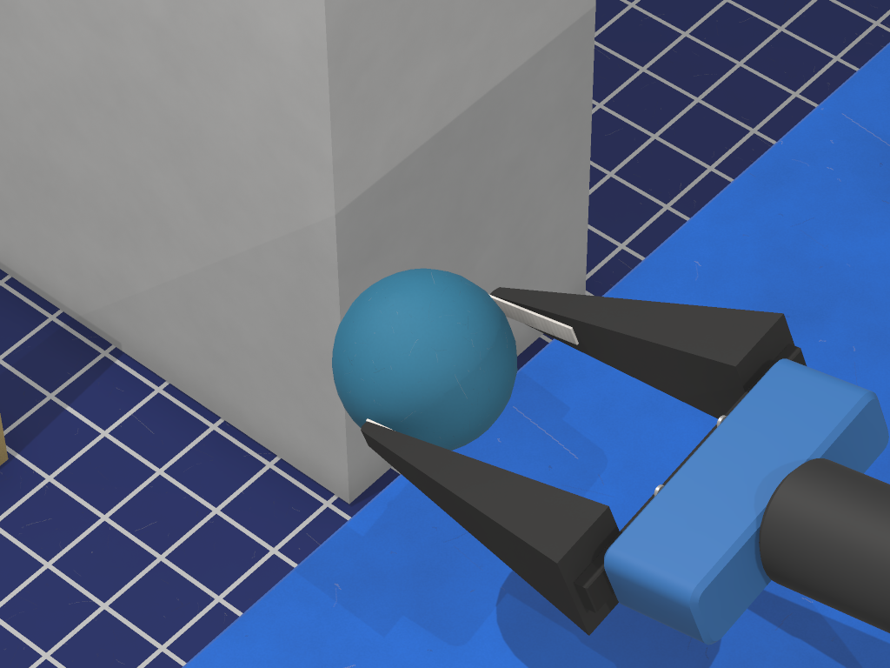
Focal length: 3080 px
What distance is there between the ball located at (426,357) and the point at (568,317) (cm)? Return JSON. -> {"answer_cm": 5.3}
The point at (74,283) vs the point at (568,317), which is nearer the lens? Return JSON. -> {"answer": "point at (568,317)"}
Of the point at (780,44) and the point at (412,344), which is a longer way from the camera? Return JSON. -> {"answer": "point at (780,44)"}
